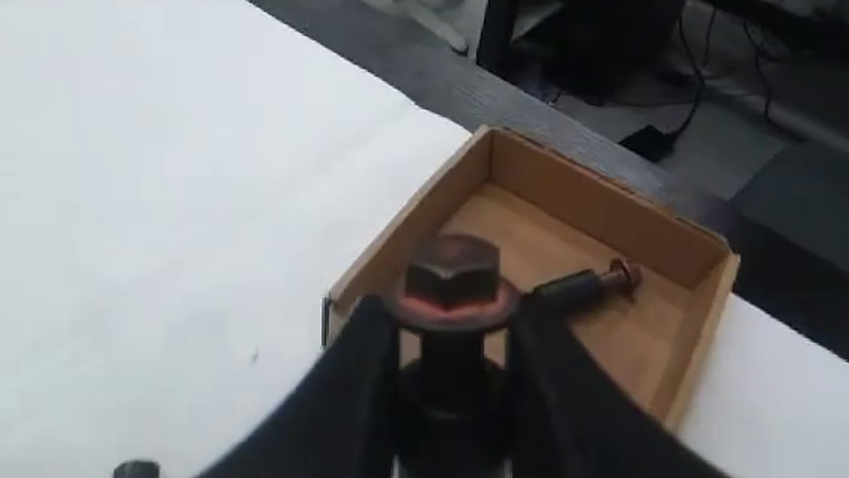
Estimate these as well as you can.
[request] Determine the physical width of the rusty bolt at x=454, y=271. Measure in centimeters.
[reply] 1.4 centimeters
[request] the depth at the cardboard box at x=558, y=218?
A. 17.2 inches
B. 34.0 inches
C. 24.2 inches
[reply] A.
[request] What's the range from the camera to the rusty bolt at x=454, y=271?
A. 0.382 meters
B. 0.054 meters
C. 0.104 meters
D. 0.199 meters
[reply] C.
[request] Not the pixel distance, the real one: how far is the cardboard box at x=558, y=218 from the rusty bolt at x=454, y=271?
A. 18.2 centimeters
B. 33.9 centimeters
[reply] B.
